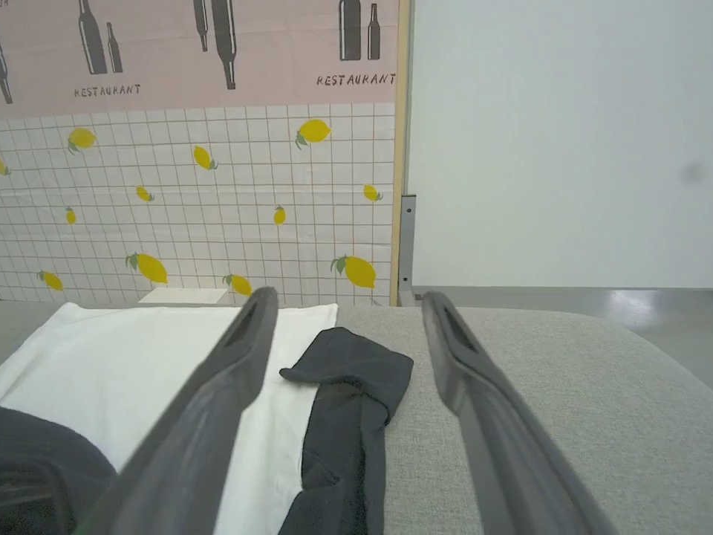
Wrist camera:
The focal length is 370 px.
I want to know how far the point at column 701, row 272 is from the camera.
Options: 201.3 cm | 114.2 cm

114.2 cm

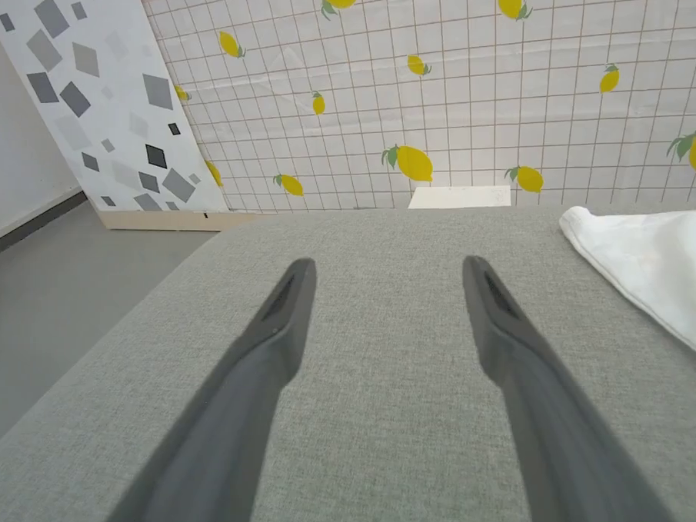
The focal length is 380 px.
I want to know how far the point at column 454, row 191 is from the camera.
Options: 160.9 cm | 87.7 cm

87.7 cm

